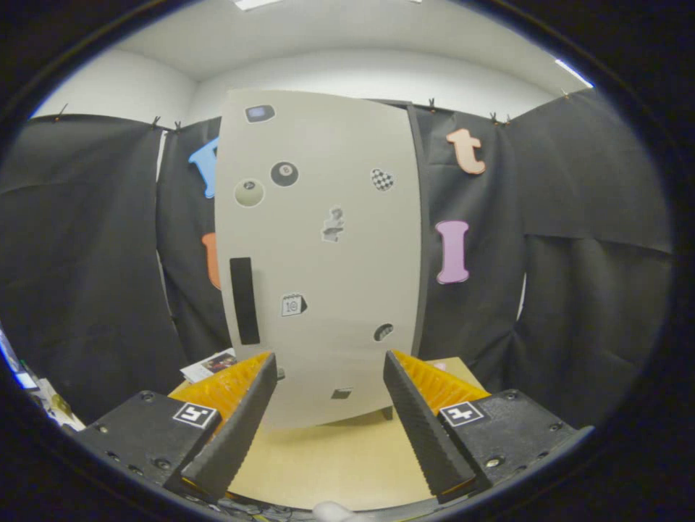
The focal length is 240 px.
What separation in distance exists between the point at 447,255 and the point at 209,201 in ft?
3.715

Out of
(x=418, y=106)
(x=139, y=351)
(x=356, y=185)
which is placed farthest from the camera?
(x=418, y=106)

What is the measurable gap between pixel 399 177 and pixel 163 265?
1.153 meters

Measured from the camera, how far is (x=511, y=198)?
97.2 centimetres

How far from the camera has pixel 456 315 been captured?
1.040m

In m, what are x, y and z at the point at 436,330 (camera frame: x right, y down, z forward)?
(0.440, 0.375, 1.048)

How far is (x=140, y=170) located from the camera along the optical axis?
2.416 feet

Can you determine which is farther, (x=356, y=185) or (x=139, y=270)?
(x=139, y=270)

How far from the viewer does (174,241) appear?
934 mm

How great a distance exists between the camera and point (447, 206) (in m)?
0.989

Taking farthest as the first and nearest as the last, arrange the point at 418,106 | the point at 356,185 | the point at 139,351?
1. the point at 418,106
2. the point at 139,351
3. the point at 356,185

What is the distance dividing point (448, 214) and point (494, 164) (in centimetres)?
46.2

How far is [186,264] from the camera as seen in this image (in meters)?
0.953

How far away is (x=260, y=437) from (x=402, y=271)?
0.658 metres

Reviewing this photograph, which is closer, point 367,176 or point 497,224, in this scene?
point 367,176

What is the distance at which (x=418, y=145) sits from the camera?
0.427m

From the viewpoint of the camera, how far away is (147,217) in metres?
0.820

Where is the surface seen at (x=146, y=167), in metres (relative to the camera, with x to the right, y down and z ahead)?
(-0.977, -0.563, 0.767)

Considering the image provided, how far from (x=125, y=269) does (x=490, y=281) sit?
1712mm

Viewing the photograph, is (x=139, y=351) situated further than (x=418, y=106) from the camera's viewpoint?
No

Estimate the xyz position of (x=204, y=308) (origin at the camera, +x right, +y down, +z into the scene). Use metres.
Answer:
(-0.689, 0.261, 0.979)

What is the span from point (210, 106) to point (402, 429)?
1948 mm

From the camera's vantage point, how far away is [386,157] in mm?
396
